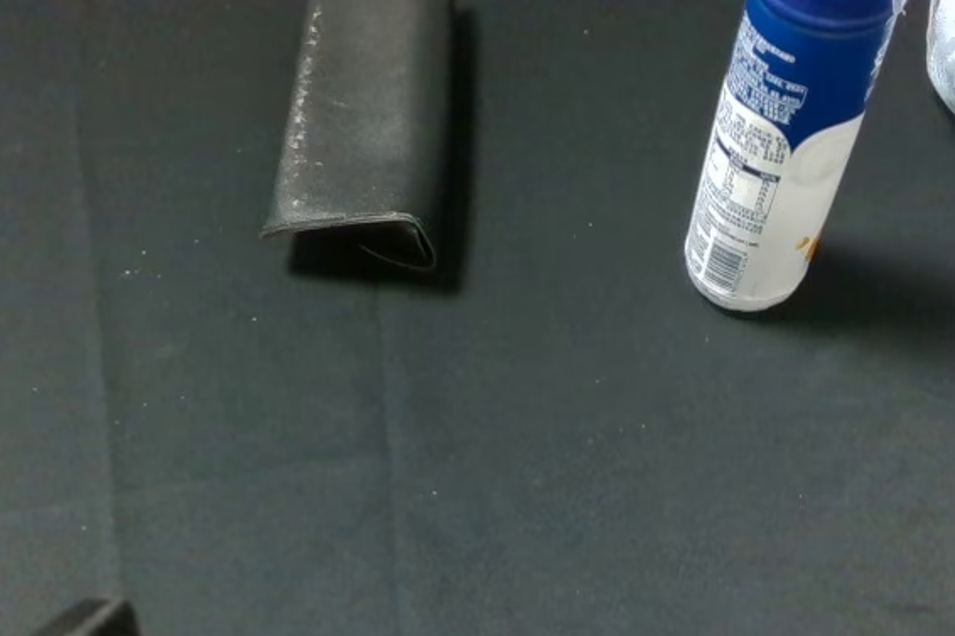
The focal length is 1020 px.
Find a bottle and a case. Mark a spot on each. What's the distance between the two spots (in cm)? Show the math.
Bottle: pixel (776, 157), depth ≈ 35.2 cm
Case: pixel (363, 123), depth ≈ 43.3 cm
Offset in the image plane ≈ 15.8 cm
Depth offset = 43.3 - 35.2 = 8.1 cm
Total distance = sqrt(offset in the image plane^2 + depth offset^2) = sqrt(15.8^2 + 8.1^2) = 17.8 cm
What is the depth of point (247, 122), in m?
0.481
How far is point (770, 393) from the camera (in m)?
0.411
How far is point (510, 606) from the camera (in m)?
0.366
